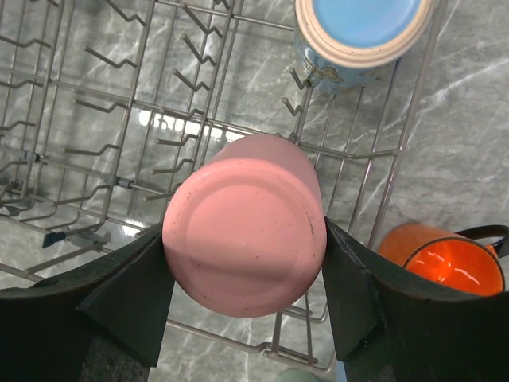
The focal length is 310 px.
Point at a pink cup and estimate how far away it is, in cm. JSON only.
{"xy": [244, 236], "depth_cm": 11.3}
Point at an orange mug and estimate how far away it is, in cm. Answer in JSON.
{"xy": [446, 258], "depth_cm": 33.0}
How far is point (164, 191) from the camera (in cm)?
37.5
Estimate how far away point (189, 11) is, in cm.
29.5
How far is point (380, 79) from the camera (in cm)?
34.2
